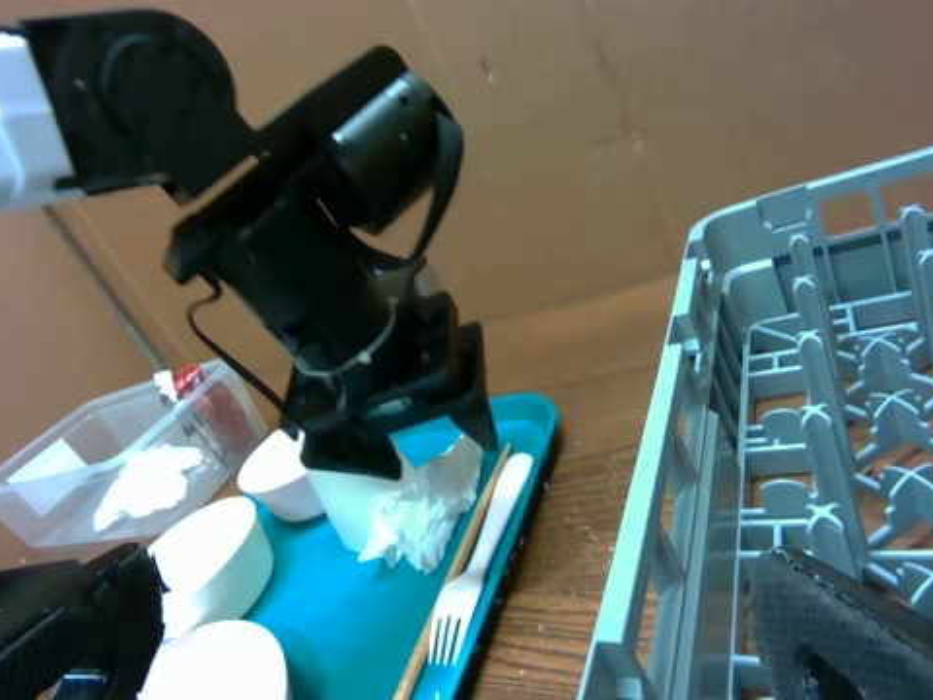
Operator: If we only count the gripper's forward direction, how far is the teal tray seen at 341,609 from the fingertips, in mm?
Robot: Approx. 221 millimetres.
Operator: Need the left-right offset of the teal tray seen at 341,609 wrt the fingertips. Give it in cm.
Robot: My estimate is 7.4 centimetres to the left.
